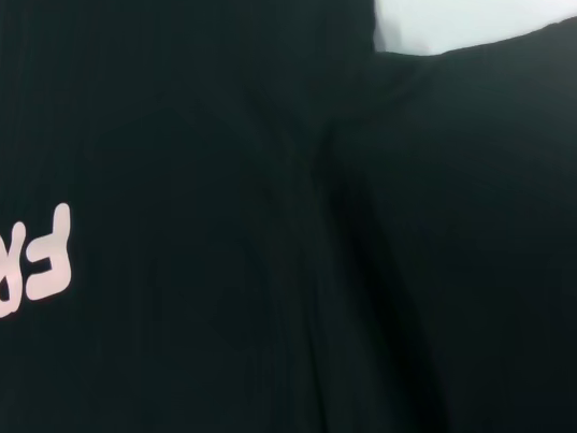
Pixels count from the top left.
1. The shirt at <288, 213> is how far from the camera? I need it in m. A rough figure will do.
approx. 0.26 m
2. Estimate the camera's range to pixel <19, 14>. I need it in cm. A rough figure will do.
approx. 41 cm
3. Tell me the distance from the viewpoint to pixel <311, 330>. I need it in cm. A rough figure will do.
approx. 24 cm
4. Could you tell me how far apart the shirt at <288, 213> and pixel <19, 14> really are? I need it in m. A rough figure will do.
approx. 0.26 m
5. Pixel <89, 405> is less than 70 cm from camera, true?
yes
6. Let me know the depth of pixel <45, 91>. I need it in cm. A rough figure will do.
approx. 37 cm
